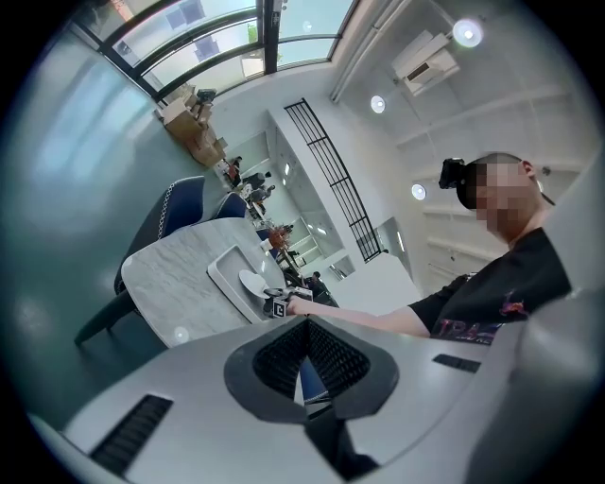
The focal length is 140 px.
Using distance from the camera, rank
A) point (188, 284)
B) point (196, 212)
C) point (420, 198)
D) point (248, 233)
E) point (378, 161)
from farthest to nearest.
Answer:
point (378, 161)
point (420, 198)
point (248, 233)
point (196, 212)
point (188, 284)

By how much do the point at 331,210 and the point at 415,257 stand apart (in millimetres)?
4237

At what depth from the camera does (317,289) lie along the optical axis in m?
3.603

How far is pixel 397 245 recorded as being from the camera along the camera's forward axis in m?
5.286

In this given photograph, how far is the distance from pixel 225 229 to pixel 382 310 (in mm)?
3765

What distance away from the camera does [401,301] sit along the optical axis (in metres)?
3.033

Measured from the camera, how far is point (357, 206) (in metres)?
4.515

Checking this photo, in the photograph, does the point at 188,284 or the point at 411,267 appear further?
the point at 411,267

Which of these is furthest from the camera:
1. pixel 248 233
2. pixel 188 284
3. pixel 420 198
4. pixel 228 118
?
pixel 420 198

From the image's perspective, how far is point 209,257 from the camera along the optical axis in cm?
40.0

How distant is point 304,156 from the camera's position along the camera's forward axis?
401.7cm

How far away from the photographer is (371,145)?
13.147 feet

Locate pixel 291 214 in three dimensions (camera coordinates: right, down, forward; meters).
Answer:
(-0.569, -1.287, 6.294)

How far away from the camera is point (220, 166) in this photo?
4399 mm

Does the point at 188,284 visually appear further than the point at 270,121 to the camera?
No

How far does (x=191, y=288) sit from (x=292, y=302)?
1.002ft

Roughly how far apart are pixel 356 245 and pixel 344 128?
401.9 centimetres

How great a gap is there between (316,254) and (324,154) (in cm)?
398.7

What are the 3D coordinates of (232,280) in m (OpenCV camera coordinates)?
(-0.238, 0.124, 0.433)

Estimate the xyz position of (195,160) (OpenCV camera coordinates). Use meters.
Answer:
(-2.524, -1.916, 2.554)

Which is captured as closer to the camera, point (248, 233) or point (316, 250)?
point (248, 233)

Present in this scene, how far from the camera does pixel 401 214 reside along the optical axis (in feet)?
15.341

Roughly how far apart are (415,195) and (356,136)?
269.1 centimetres
